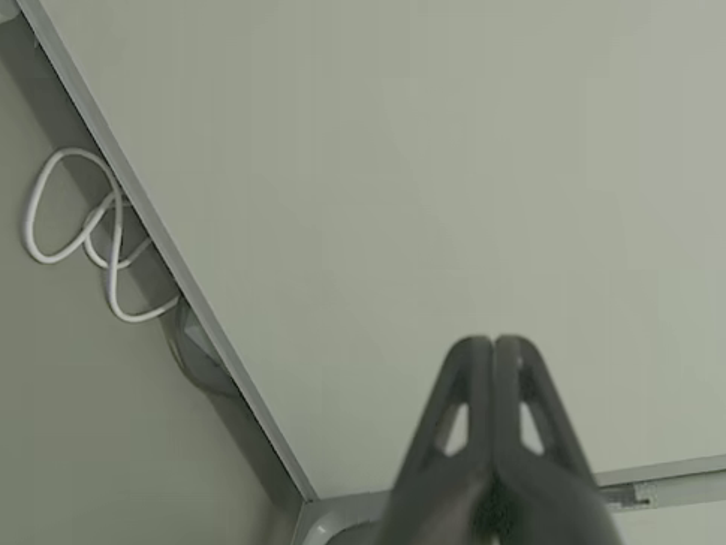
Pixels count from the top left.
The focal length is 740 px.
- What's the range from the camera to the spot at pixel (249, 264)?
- 81.8 centimetres
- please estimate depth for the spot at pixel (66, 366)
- 76.0 centimetres
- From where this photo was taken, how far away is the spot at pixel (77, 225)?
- 81.8 centimetres
